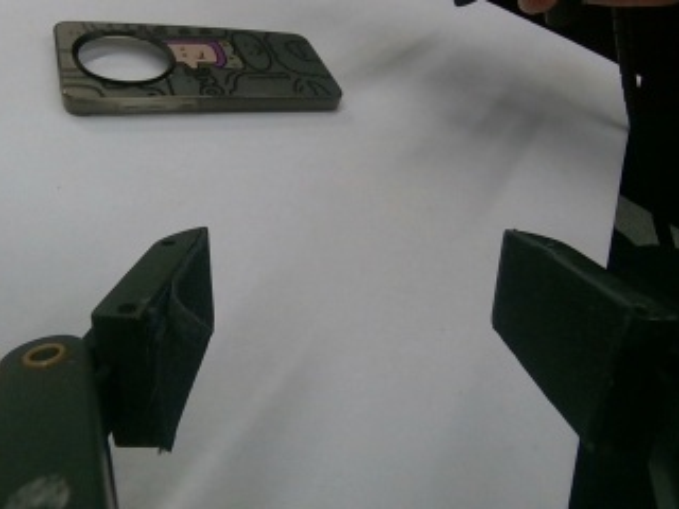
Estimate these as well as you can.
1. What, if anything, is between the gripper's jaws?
Nothing
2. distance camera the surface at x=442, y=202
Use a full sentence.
The image puts the surface at x=442, y=202 at a depth of 27.2 cm.
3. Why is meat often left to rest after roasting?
Resting helps the meat keep more of its juices when it is carved.
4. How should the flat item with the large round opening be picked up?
Grip it gently by its long side edges so that it doesn't bend or slip.
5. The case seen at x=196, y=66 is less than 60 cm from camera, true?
yes
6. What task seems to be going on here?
Reaching for a phone-case-like object
